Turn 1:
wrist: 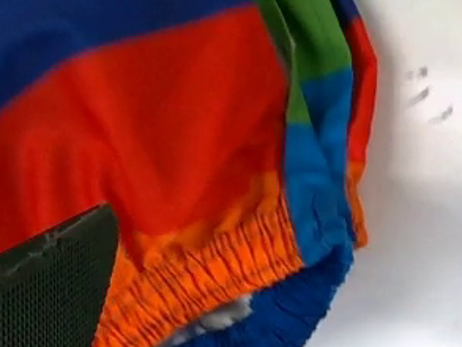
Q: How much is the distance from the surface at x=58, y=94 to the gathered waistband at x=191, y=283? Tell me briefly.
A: About 3.7 inches apart.
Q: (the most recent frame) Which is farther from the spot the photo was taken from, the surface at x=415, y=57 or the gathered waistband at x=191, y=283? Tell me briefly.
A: I'd go with the surface at x=415, y=57.
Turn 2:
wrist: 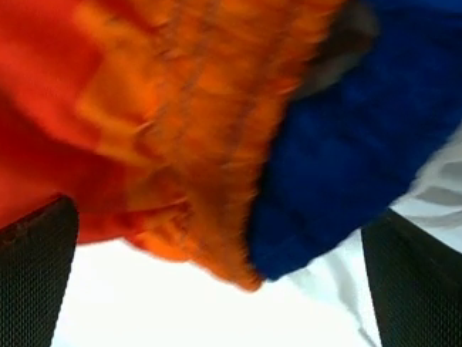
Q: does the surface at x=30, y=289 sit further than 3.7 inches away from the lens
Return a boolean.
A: True
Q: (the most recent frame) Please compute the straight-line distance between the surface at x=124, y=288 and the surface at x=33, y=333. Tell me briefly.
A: About 7.1 inches.
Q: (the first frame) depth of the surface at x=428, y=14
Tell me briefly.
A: Maybe 11.2 inches.
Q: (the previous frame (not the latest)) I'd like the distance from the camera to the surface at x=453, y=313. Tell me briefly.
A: Depth: 11.5 inches.
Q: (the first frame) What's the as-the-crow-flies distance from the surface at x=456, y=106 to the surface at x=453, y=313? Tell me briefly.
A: Around 3.9 inches.
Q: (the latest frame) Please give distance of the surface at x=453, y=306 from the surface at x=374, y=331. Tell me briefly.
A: 5.6 inches or so.
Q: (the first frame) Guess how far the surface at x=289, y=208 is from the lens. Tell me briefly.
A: It's 9.3 inches away.
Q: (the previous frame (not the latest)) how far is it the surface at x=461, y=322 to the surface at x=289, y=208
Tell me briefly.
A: I get 4.8 inches.
